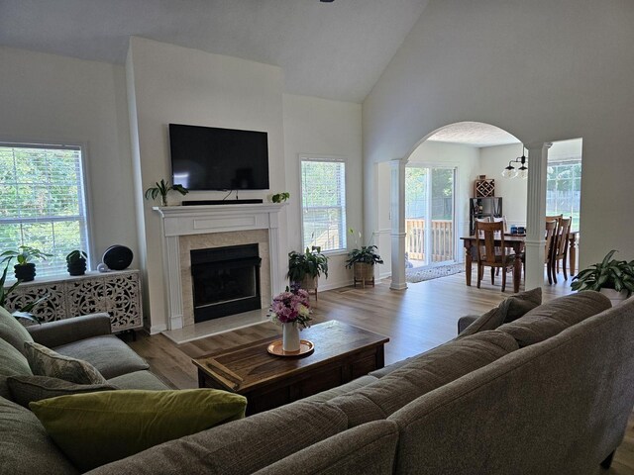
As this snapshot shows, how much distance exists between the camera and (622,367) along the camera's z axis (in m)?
1.84

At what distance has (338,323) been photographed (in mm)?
3191

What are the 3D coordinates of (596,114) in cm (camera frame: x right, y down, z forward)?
(287, -126, 414)

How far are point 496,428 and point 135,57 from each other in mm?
4593

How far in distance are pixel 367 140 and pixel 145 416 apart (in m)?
6.17

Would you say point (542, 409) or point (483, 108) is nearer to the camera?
point (542, 409)

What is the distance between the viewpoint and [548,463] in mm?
1491

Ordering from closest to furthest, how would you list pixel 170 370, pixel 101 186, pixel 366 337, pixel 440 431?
pixel 440 431 < pixel 366 337 < pixel 170 370 < pixel 101 186

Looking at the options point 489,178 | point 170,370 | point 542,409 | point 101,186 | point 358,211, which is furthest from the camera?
point 489,178

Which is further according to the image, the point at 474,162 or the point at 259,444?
the point at 474,162

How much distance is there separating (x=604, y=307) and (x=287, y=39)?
446cm

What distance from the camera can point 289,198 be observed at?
589cm

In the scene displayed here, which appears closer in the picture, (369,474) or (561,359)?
(369,474)

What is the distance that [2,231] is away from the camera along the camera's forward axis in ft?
13.1

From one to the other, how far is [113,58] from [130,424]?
4.53m

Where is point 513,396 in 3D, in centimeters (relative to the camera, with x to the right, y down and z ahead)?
(61, 49, 125)

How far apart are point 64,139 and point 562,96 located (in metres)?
5.32

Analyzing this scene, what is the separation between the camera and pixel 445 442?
106 centimetres

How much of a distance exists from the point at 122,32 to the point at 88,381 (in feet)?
12.9

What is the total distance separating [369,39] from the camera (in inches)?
218

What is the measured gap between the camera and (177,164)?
14.9 feet

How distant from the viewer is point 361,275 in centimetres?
659

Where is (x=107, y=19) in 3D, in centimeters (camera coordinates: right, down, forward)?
(-204, -213, 394)
